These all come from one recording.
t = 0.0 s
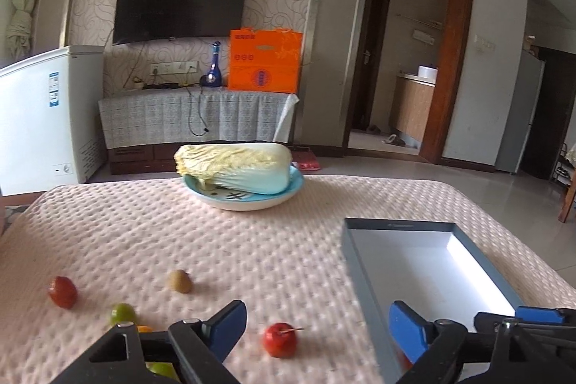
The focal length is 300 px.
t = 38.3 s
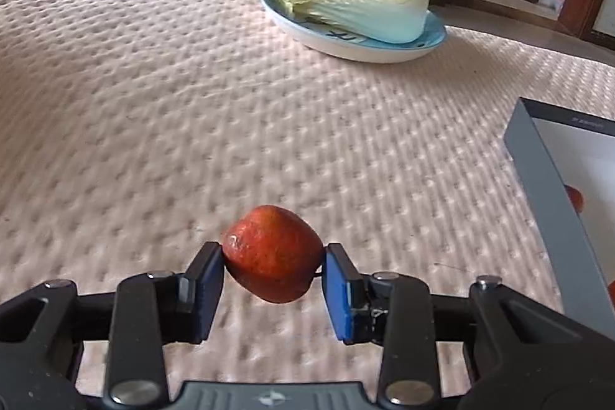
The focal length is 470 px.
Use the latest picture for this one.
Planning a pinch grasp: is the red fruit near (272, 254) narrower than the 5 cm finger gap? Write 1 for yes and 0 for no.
1

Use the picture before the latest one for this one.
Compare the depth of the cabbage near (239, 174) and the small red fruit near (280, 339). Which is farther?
cabbage

